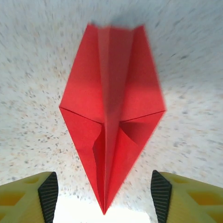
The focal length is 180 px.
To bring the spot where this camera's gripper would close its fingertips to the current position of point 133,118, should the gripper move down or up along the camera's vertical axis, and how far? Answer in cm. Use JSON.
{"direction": "up", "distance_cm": 2.7}

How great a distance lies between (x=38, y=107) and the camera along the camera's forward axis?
0.212 metres

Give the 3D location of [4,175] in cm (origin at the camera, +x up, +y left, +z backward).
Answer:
(-7.9, 13.1, -21.4)

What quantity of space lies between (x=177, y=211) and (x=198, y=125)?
0.154 metres

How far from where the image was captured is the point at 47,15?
21.2 centimetres

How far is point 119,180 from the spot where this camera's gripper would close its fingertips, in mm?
118

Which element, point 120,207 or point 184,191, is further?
point 120,207

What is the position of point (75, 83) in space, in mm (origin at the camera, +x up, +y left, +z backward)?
(33, 41, -209)

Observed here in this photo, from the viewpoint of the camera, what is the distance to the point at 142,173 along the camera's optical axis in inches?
8.12

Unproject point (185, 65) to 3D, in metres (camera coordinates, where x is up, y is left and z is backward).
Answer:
(0.050, -0.081, -0.204)

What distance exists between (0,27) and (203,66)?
24.2 cm

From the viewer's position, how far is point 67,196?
0.210 m

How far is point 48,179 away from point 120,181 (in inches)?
5.29

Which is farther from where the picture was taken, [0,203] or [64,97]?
[64,97]

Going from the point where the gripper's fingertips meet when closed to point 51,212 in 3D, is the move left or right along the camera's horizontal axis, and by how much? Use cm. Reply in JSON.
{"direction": "left", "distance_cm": 2.6}

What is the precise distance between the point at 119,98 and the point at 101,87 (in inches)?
0.94

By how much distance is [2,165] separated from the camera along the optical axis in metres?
0.214

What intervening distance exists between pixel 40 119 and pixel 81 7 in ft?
0.458

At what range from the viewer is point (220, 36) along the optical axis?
202mm

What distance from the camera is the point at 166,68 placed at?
0.673ft

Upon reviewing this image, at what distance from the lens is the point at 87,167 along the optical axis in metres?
0.206

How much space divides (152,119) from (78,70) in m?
0.101

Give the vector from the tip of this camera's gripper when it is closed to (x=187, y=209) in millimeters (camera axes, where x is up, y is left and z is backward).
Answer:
(3, -28, 32)

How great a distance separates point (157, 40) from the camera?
20.5 centimetres

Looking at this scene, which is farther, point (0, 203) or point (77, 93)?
point (77, 93)
